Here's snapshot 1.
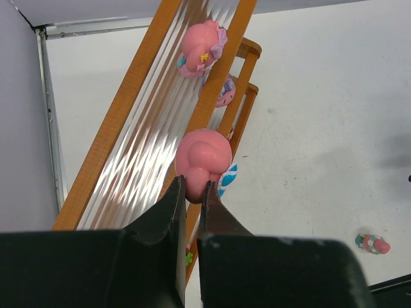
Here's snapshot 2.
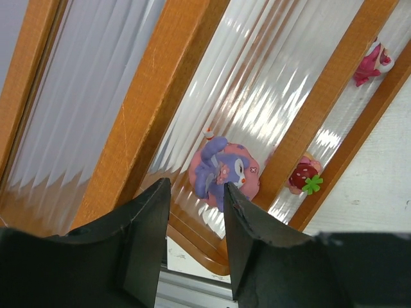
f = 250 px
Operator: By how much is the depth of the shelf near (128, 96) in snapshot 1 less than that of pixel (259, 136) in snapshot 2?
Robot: 92 mm
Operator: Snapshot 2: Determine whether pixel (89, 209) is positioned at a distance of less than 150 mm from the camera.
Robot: yep
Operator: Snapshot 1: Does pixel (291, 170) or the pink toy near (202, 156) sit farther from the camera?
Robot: pixel (291, 170)
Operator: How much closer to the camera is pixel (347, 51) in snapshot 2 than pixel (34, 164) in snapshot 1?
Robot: 318 mm
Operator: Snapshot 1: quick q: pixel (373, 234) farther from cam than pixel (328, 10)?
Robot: nope
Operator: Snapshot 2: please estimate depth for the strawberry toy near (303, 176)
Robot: approximately 283 mm
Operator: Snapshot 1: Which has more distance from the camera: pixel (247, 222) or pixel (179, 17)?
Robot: pixel (247, 222)
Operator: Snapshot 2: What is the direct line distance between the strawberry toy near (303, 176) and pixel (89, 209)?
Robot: approximately 235 mm
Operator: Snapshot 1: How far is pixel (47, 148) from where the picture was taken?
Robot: approximately 564 mm
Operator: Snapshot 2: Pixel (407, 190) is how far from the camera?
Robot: approximately 295 mm
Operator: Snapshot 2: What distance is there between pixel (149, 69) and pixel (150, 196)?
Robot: approximately 54 mm
